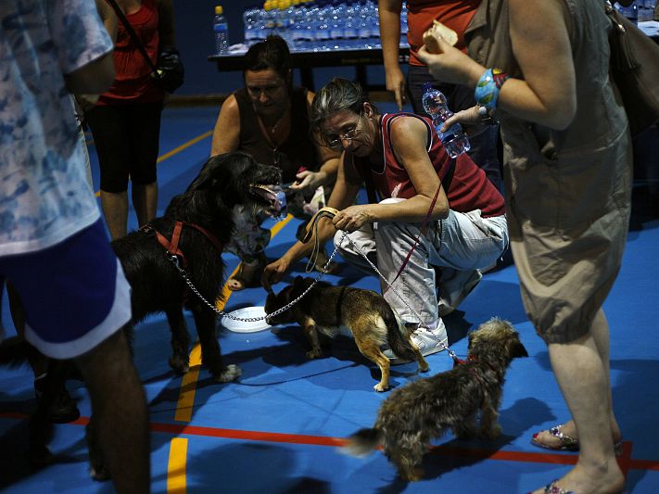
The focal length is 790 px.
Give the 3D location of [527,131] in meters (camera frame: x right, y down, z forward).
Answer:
(0.54, -0.32, 2.17)

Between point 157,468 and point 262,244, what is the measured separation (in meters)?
1.17

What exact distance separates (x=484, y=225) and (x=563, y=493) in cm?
162

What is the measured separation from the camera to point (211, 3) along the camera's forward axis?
33.5 feet

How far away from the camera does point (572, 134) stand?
2114 millimetres

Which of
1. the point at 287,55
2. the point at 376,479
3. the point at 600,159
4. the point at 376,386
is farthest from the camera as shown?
the point at 287,55

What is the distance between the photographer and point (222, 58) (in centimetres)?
710

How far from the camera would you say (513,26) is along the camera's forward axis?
1959 millimetres

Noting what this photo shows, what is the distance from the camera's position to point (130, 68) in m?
4.48

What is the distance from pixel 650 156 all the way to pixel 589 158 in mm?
4606

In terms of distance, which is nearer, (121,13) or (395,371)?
(395,371)

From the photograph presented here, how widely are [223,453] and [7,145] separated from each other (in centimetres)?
162

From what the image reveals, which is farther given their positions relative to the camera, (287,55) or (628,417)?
(287,55)

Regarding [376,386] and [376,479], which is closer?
[376,479]

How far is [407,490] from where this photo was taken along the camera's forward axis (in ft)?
8.62

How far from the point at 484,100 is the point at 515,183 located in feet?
1.09

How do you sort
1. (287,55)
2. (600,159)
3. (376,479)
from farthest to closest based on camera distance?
(287,55)
(376,479)
(600,159)

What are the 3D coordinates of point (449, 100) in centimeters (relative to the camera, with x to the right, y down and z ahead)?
(67, -82, 443)

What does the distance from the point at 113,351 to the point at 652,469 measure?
1787 millimetres

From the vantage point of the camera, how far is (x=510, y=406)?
3097 millimetres

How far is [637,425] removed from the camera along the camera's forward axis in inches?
114

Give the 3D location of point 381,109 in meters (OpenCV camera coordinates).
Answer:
(0.56, -1.48, 8.58)

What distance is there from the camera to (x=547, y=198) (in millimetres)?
2196
